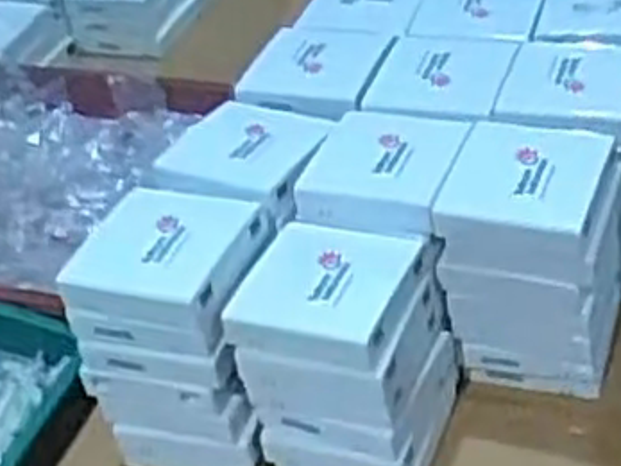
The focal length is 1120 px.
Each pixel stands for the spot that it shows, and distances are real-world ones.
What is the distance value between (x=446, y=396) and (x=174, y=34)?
0.53 meters

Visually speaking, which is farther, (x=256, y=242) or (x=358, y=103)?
(x=358, y=103)

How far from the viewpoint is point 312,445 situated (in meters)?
0.64

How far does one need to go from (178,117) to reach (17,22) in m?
0.18

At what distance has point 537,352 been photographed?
0.67 meters

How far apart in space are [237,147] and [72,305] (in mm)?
133

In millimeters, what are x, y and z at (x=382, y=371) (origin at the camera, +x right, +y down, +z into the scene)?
(38, 72, 589)

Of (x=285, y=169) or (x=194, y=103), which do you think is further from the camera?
(x=194, y=103)

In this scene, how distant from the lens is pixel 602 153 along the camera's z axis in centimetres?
63.2

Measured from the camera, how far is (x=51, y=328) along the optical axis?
73.9 cm

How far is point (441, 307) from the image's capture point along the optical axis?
646 mm

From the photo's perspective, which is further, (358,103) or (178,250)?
(358,103)

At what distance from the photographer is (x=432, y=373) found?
25.65 inches

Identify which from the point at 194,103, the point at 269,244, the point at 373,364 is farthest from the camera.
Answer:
the point at 194,103

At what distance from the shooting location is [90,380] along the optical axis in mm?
656

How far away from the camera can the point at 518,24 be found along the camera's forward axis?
75.9cm

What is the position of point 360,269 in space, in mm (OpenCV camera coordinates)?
(28, 20, 617)

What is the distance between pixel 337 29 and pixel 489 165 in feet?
0.64

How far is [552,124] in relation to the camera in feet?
2.15

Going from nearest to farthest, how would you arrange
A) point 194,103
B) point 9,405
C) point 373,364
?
1. point 373,364
2. point 9,405
3. point 194,103

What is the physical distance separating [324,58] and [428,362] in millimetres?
221

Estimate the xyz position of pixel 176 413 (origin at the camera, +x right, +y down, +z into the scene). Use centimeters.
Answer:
(-7.3, 9.9, 64.2)

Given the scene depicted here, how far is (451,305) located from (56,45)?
20.79 inches
